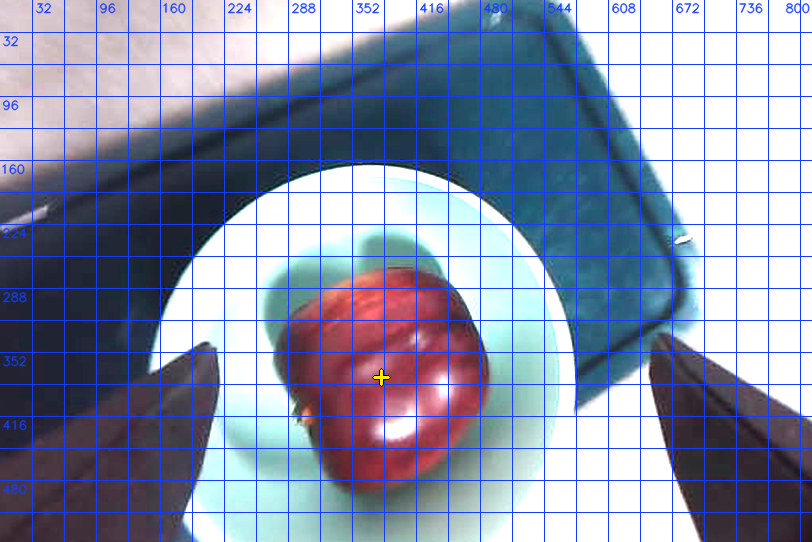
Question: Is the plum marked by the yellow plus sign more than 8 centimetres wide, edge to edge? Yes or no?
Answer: No.

